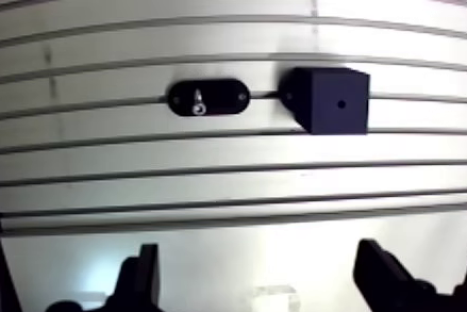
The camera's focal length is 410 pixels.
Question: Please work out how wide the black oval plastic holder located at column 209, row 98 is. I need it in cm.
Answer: 4.6

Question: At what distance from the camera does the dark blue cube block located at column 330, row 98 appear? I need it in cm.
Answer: 44.1

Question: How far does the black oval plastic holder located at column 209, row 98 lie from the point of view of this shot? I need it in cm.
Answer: 49.4

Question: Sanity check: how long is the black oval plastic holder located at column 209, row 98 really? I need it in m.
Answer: 0.106

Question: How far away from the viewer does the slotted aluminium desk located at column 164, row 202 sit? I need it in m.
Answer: 0.573

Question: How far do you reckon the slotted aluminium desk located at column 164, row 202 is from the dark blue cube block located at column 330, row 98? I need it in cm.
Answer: 26.6

